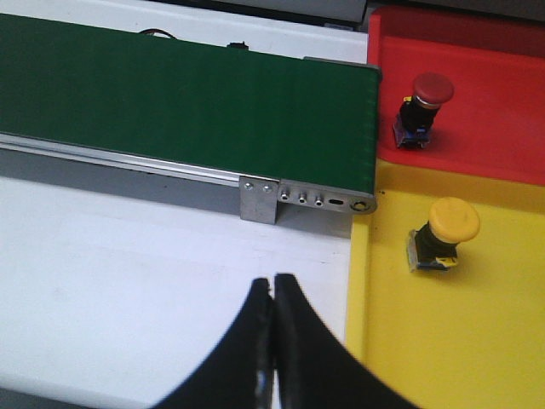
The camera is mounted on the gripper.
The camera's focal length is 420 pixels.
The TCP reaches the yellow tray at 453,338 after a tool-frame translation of 14.5cm to the right, 15.9cm down and 18.4cm forward.
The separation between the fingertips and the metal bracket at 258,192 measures 24.1cm.
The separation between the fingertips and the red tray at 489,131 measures 43.9cm.
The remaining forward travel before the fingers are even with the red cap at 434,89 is 30.3cm.
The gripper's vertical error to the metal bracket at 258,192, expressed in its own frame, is 5.1cm down.
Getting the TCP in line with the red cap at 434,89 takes 14.7cm to the right and 2.5cm up.
